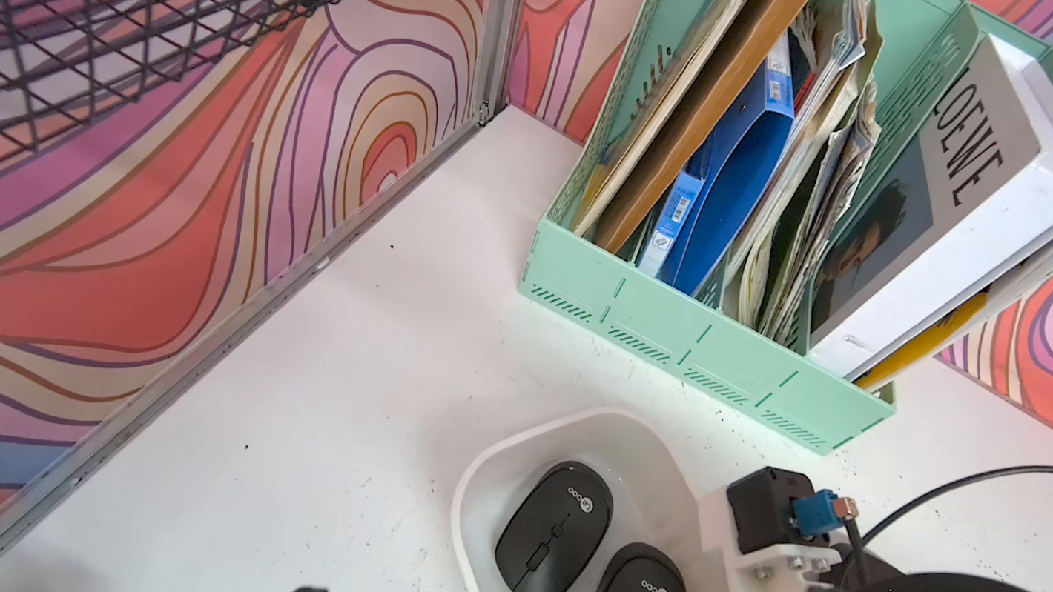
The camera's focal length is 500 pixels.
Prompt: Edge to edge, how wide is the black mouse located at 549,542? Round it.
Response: 6 cm

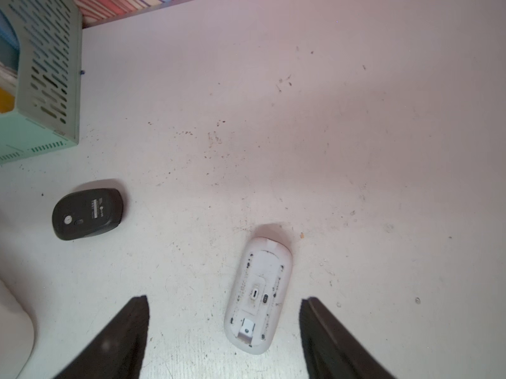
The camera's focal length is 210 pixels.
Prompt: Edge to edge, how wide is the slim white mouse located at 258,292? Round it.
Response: 5 cm

